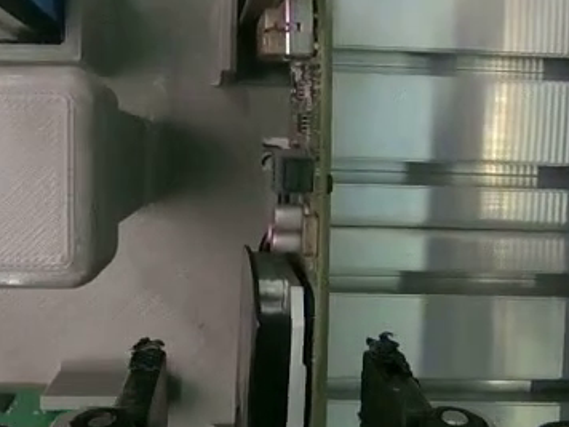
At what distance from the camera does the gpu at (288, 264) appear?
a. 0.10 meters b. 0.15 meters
b
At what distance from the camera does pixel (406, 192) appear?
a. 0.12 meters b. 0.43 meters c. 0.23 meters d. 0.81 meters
c
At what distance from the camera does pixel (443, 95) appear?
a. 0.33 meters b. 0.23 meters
b
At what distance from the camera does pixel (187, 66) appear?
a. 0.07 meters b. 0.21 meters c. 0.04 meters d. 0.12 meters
b
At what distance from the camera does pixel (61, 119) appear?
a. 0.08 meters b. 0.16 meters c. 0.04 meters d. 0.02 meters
a
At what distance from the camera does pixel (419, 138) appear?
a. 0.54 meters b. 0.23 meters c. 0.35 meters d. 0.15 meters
b
